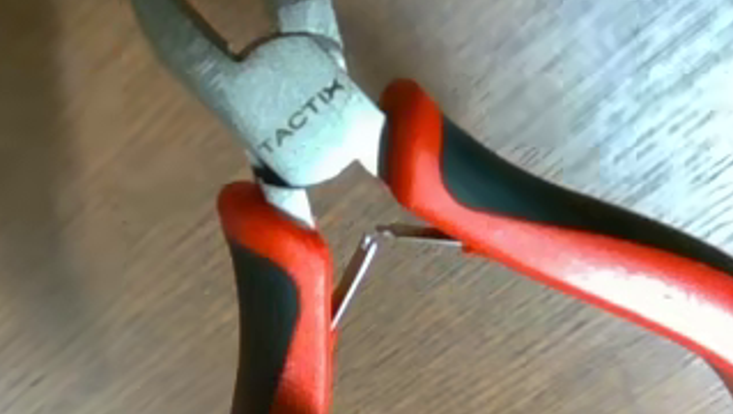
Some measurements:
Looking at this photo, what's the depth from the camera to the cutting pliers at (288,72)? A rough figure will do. 0.07 metres
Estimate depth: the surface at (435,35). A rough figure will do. 0.13 metres
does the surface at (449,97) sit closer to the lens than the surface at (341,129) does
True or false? false
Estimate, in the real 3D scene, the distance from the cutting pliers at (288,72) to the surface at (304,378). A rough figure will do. 0.03 metres
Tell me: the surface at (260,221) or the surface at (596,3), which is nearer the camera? the surface at (260,221)
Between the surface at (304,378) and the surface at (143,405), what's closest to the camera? the surface at (304,378)
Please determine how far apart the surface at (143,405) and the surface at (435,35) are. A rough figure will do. 0.10 metres
